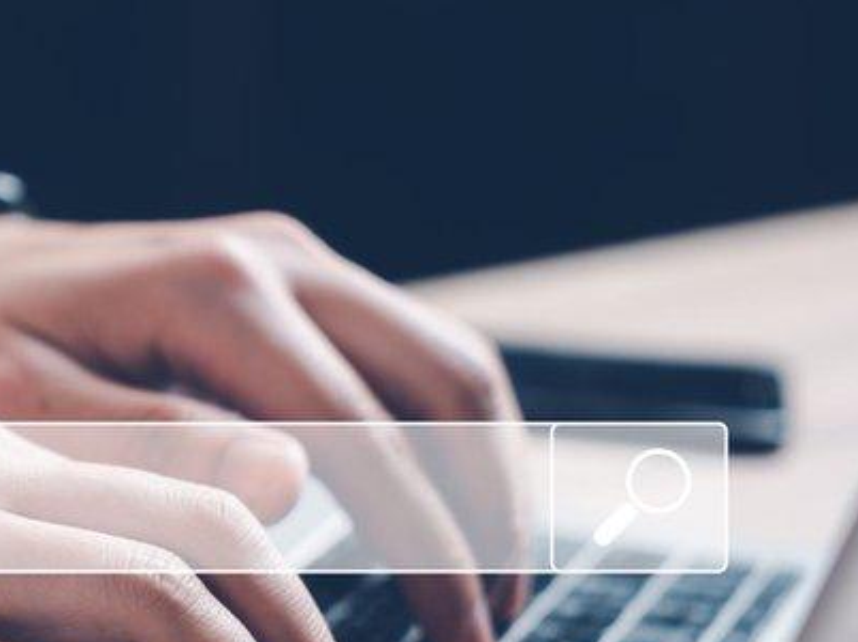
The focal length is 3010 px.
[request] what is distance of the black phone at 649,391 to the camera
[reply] Around 88.6 cm
